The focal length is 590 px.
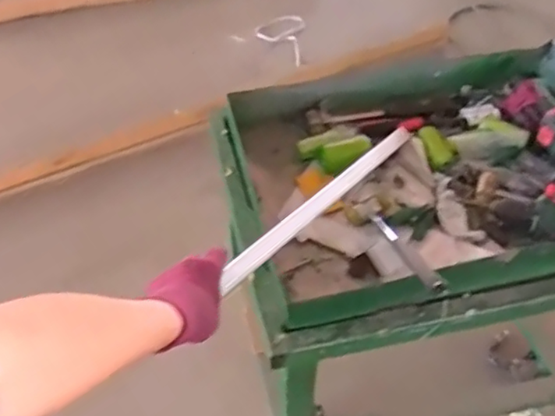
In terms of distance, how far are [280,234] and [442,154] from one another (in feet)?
1.303

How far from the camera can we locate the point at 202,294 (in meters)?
0.674

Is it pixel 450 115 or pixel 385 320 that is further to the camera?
pixel 450 115

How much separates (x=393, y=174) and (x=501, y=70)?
35.0 centimetres

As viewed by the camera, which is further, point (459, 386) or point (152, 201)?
point (152, 201)

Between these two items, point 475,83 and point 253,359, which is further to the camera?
point 253,359

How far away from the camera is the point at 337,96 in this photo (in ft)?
3.845

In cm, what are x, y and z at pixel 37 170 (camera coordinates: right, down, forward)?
(-82.4, -12.7, 194.3)

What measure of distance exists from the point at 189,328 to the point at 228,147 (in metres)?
0.530

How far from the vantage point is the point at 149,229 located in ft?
6.339

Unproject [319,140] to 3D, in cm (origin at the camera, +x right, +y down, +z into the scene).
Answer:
(7.4, -12.6, 109.4)

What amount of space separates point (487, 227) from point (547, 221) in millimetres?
88

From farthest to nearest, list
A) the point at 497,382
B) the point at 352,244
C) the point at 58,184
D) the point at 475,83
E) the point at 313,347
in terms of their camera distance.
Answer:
the point at 58,184 → the point at 497,382 → the point at 475,83 → the point at 352,244 → the point at 313,347

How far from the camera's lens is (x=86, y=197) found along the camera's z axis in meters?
1.919

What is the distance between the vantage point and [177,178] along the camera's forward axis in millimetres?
1897

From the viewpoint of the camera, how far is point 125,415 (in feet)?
4.513

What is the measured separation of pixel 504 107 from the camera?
1.170 m

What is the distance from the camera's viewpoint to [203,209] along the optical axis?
189.8cm

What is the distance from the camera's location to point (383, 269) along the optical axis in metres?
0.905

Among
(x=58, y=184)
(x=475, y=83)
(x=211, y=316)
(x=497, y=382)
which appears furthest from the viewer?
(x=58, y=184)

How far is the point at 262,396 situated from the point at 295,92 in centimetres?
72.3

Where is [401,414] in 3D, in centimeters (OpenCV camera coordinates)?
(27.9, 47.1, 140.8)

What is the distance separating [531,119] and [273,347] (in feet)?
2.158
